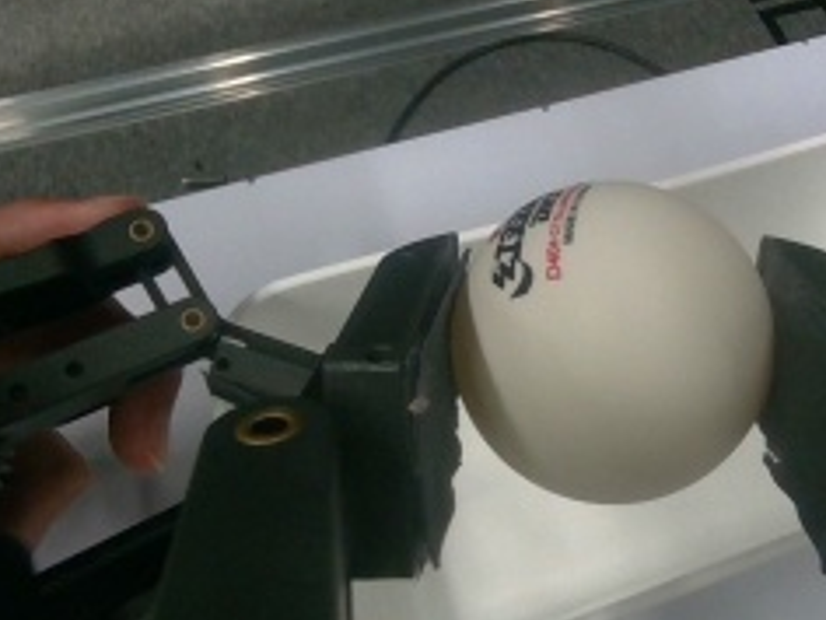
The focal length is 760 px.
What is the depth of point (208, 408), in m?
0.28
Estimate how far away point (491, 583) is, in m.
0.24
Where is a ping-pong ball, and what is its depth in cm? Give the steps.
Pixel: (610, 324)
Opposite edges: (612, 183), (612, 502)
Size in pixels = 502 − 183 = 319 px
Real size ≈ 3.8 cm
Depth = focal length × real size / size in pixels = 760 × 3.8 / 319 = 9.1 cm
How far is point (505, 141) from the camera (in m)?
0.33
